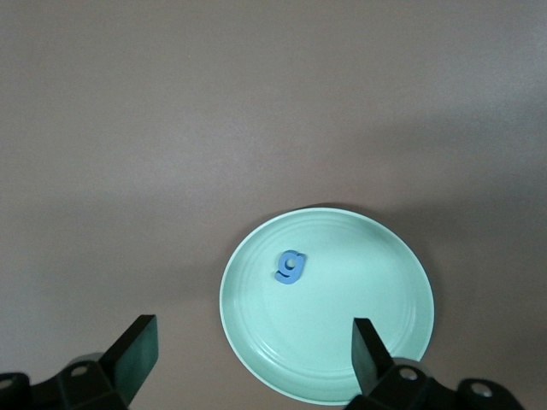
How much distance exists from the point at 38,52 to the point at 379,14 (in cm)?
34.0

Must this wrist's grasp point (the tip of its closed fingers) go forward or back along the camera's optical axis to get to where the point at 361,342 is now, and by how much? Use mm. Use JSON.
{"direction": "back", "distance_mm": 33}

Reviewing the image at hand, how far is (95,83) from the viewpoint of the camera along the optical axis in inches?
13.26

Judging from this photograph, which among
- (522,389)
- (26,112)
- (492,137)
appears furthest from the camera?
(26,112)

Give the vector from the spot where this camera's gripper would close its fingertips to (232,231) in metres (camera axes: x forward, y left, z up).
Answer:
(0.177, 0.035, 0.038)

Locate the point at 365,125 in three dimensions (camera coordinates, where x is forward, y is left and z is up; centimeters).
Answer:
(30.3, -8.2, 7.6)

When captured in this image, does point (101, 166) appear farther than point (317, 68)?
Yes

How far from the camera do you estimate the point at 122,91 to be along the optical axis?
334 millimetres

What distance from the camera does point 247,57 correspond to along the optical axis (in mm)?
309

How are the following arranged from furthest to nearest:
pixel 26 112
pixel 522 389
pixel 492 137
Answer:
pixel 26 112, pixel 522 389, pixel 492 137

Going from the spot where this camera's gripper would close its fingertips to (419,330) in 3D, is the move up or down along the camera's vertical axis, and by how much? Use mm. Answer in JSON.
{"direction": "down", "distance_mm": 51}

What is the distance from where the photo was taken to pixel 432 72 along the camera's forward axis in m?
0.286

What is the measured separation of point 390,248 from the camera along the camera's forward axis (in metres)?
0.304

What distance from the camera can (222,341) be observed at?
0.365 m

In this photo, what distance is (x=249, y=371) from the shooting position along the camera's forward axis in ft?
1.207

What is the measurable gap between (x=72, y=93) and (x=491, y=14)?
39.9cm

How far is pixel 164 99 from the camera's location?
328 millimetres

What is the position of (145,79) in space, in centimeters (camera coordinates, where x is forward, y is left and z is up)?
(32.8, 13.0, 12.8)

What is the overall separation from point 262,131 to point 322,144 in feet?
0.192

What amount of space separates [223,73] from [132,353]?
26.5cm

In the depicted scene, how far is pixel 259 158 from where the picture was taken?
1.062 feet

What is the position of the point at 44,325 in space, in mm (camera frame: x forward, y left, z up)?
(400, 282, -143)

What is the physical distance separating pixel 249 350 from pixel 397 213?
204mm

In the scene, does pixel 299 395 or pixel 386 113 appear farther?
pixel 299 395

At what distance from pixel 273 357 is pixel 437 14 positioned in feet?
1.172

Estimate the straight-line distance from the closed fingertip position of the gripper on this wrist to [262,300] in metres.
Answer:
0.181
